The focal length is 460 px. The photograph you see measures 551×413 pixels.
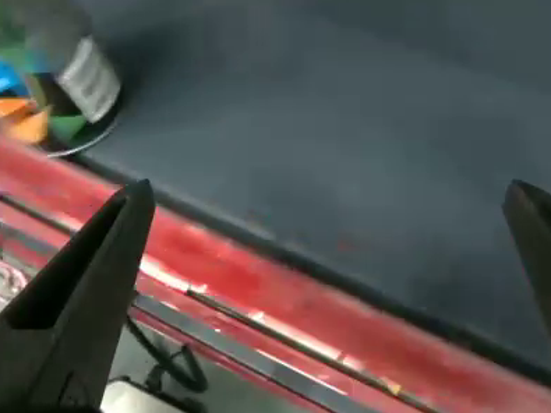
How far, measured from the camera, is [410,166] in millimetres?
223

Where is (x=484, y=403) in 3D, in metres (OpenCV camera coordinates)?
(0.085, 0.080, 0.183)

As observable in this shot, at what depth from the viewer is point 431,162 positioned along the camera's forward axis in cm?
22.4

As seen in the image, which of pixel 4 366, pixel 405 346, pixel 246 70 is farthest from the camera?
pixel 246 70

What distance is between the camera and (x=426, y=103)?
0.239 m

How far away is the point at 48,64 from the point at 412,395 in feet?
0.683

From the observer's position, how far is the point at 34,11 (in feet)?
0.586

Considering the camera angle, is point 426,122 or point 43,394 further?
point 426,122

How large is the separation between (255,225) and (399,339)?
8.0 cm

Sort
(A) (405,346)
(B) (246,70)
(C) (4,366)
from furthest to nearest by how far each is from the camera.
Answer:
(B) (246,70)
(A) (405,346)
(C) (4,366)

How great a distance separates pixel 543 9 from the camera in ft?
0.857

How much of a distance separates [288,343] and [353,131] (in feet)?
0.360

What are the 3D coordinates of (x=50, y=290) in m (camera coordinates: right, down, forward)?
(-0.041, 0.016, 0.086)

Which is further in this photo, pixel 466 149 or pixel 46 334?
pixel 466 149

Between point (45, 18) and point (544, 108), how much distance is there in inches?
9.25

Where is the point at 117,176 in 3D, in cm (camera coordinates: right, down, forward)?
(-7.7, -1.5, 23.0)

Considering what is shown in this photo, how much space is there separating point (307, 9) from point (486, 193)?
0.148 metres

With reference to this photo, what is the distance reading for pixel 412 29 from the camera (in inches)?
10.27

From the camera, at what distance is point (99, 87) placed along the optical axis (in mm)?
226

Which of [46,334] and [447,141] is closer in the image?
[46,334]

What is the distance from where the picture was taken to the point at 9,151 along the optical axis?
0.249 meters

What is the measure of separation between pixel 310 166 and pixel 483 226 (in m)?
0.085

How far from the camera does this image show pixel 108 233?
0.333 feet
